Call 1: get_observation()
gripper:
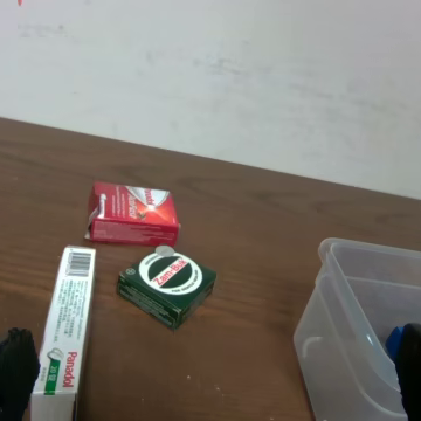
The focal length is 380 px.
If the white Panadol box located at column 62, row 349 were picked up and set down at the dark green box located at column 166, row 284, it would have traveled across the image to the right.
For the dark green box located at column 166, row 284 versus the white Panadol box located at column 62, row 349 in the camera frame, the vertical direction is up.
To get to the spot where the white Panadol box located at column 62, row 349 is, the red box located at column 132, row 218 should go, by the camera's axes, 1 cm left, 7 cm down and 16 cm back.
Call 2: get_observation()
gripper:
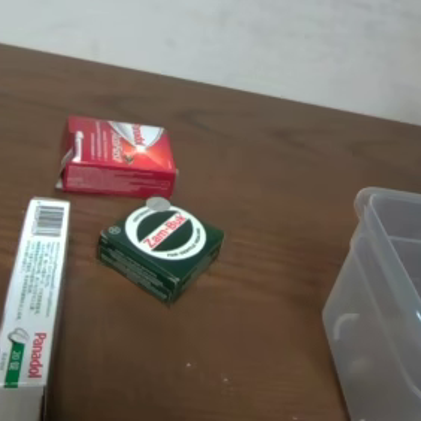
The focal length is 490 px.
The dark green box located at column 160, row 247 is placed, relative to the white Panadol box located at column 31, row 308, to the right in this shot.
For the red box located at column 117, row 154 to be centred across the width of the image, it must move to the right.
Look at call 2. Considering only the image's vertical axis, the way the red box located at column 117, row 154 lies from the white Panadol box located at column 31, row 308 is up.
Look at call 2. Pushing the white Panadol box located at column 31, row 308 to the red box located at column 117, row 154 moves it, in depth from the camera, farther
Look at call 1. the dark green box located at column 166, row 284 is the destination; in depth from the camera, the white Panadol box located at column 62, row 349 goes farther
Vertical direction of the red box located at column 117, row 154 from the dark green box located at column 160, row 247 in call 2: up
